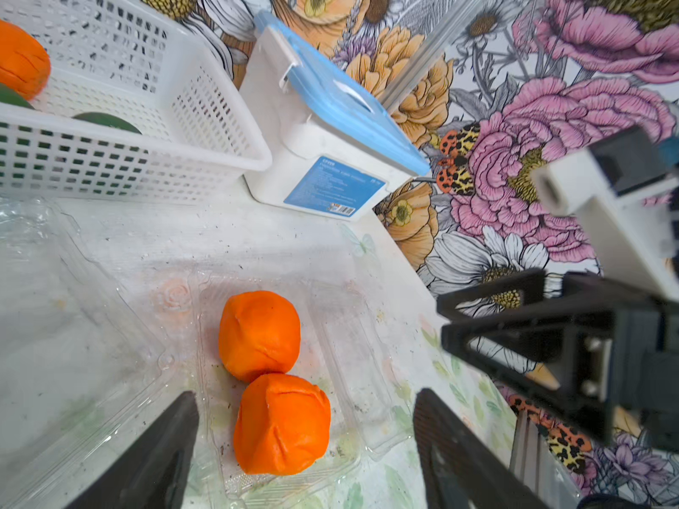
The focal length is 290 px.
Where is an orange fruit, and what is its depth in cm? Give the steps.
Pixel: (283, 421)
Edges: (236, 422), (329, 427)
Span in the image = √((329 − 236)² + (427 − 422)²) = 93 px
Actual span ≈ 7.2 cm
Depth = focal length × actual span ÷ span in the image = 290 × 7.2 ÷ 93 = 22.5 cm
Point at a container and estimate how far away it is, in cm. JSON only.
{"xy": [345, 156], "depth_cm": 41.9}
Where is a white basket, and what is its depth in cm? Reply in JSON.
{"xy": [136, 69], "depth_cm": 39.5}
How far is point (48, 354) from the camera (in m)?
0.192
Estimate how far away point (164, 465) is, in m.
0.075
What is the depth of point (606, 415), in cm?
13.6
